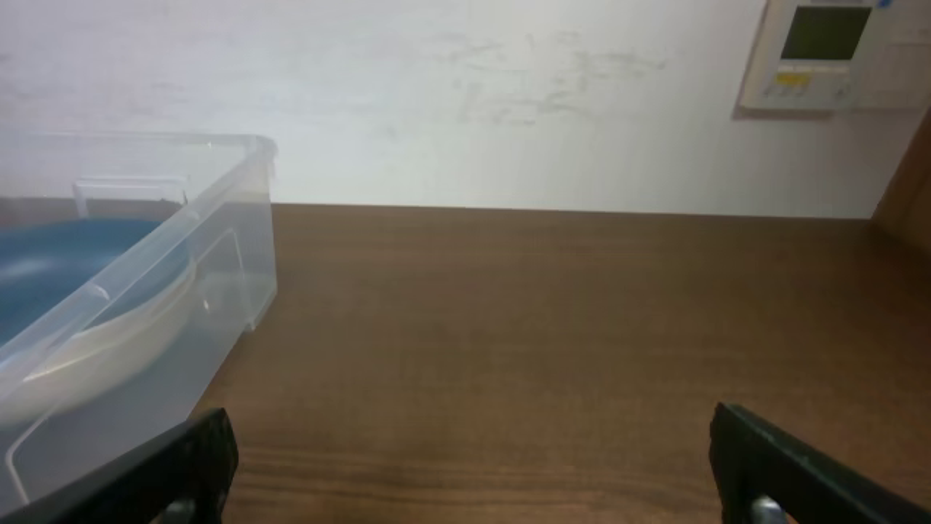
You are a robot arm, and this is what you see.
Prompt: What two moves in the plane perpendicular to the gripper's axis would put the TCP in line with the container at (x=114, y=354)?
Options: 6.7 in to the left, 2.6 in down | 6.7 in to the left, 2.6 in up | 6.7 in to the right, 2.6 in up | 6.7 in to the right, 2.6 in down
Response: 6.7 in to the left, 2.6 in down

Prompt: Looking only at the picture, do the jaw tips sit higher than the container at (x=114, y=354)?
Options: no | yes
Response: no

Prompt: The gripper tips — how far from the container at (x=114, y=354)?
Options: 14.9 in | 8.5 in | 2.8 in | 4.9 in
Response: 8.5 in

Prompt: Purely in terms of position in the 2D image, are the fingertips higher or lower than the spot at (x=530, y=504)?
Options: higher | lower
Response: higher

